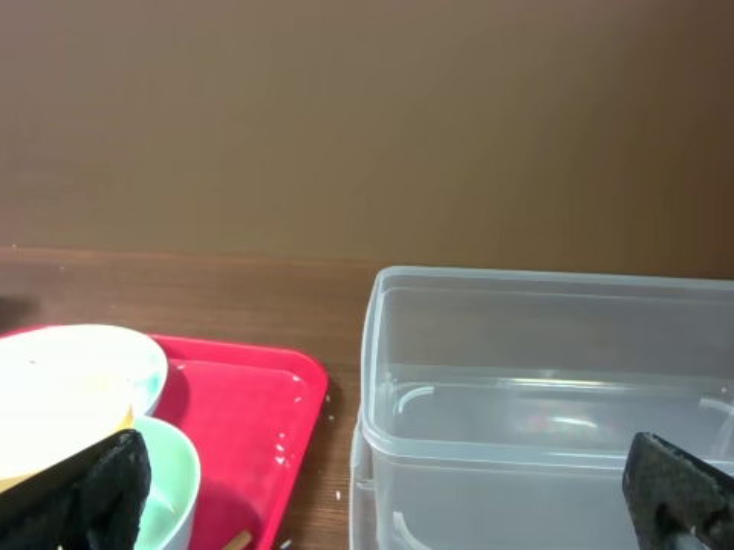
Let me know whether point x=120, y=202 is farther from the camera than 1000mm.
No.
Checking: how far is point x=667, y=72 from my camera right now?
496mm.
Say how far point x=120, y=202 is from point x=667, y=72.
643mm.
